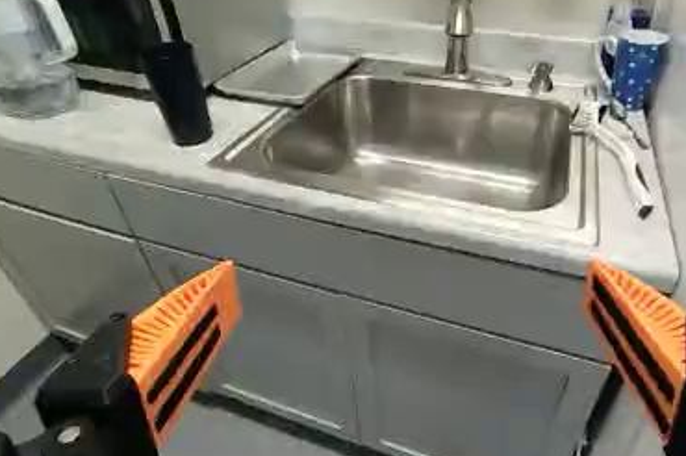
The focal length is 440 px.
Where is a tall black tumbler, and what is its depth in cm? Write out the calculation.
Position in the image: (184, 97)
Edges: (163, 40), (196, 145)
Size in pixels = sqrt((196 - 163)^2 + (145 - 40)^2) = 110 px
Actual size ≈ 18.7 cm
Depth = focal length * actual size / size in pixels = 440 * 18.7 / 110 = 74.8 cm
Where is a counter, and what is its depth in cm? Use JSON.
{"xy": [102, 130], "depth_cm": 87.1}
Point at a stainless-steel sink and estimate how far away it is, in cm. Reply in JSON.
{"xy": [410, 145], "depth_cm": 112.8}
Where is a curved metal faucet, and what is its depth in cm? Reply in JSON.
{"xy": [460, 26], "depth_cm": 97.6}
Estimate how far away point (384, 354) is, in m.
0.857
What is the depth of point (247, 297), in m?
0.898
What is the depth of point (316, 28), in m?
1.205
